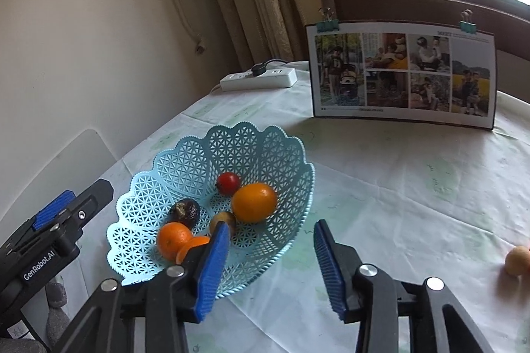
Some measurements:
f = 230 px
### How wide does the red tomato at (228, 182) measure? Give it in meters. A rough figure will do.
0.03 meters

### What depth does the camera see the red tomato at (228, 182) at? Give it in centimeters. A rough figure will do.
25 centimeters

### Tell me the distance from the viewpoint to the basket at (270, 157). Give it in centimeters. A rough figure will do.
25 centimeters

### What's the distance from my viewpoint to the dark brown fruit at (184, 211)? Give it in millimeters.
227 millimeters

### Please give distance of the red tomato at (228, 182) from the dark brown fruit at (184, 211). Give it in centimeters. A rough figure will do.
6 centimeters

